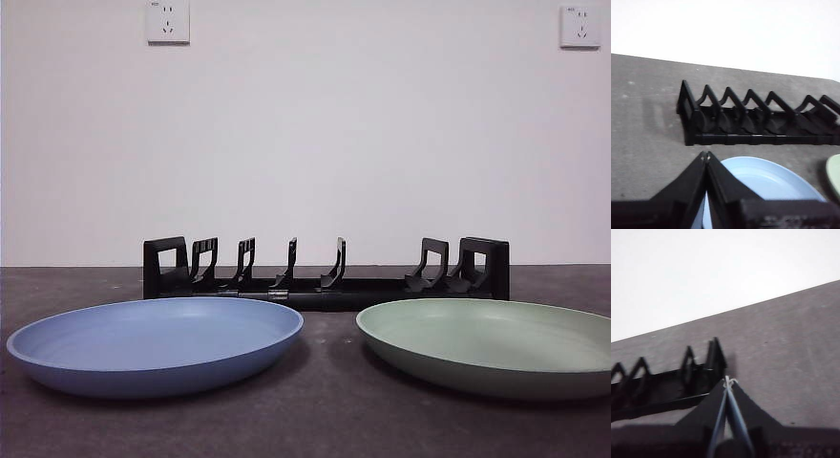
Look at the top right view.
<question>How do I reposition the tool tip sideways and up or down so it's aimed at the blue plate at pixel (763, 184), in metres? No need to be exact. Use signs: + is right and up.</question>
<answer>(0.10, -0.16)</answer>
<question>how far forward must the claw go to be level with the blue plate at pixel (763, 184)
[metres] No need to be exact.</question>
<answer>0.18</answer>
<question>Can you see if the rack at pixel (763, 122) is left of the fingertips? (yes/no)</question>
<answer>no</answer>
<question>how far forward along the approach axis is the rack at pixel (763, 122) relative to the finger tips
[metres] No need to be exact.</question>
<answer>0.29</answer>
